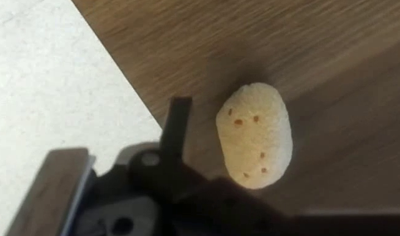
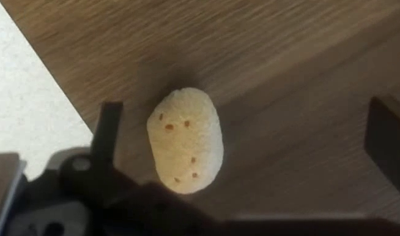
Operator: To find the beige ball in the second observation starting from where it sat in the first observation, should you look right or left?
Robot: left
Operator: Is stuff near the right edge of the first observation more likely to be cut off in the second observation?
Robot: no
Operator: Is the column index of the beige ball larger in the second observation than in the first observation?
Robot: no
